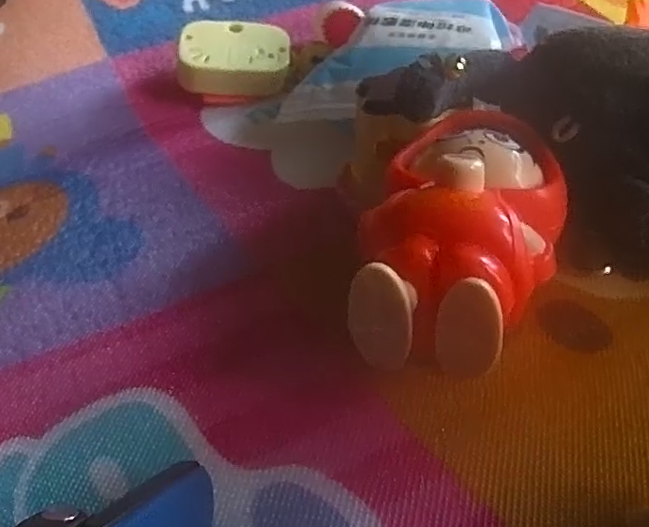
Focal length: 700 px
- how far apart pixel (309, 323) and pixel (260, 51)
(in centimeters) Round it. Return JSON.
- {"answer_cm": 18}
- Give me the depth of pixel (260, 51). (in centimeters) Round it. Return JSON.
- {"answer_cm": 34}
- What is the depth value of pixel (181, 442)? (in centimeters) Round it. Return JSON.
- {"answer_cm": 17}
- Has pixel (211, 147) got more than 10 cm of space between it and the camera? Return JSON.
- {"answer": true}
